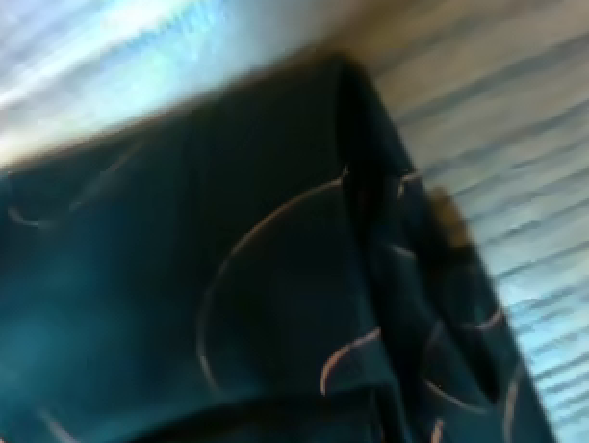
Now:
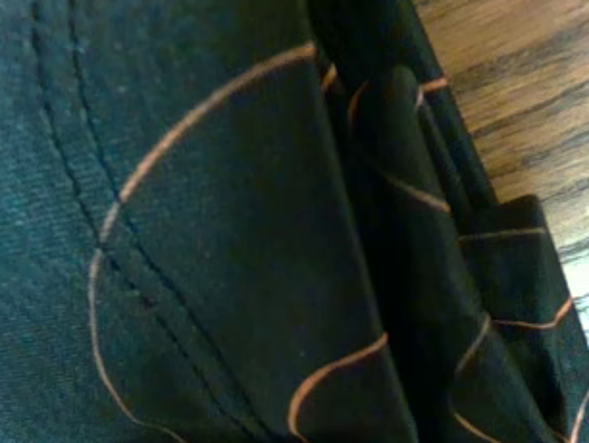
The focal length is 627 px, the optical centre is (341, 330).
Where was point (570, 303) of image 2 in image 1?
[501, 316]
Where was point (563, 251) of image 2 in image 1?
[495, 283]
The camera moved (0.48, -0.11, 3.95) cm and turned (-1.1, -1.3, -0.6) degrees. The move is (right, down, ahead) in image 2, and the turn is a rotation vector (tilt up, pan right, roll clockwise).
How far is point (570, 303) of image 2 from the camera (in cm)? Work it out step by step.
Match in image 1: (501, 316)
Lens distortion: small
Without the rotation = (501, 316) rotated by (1.1, 1.3, 0.6) degrees = (517, 306)
Parallax in x = 517 − 570 = -53 px
Pixels from centre = 517 − 341 = 176 px
Depth = (focal length × move right − pixels from centre × move ahead) ÷ parallax = (627 × 0.48 − 176 × 3.95) ÷ (-53) = (300.96 − 695.2) ÷ (-53) = -394.24 ÷ (-53) = 7.4 cm
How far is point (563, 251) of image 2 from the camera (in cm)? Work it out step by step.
Match in image 1: (495, 283)
Lens distortion: small
Without the rotation = (495, 283) rotated by (1.1, 1.3, 0.6) degrees = (511, 272)
Parallax in x = 511 − 563 = -52 px
Pixels from centre = 511 − 341 = 170 px
Depth = (focal length × move right − pixels from centre × move ahead) ÷ parallax = (627 × 0.48 − 170 × 3.95) ÷ (-52) = (300.96 − 671.5) ÷ (-52) = -370.54 ÷ (-52) = 7.1 cm
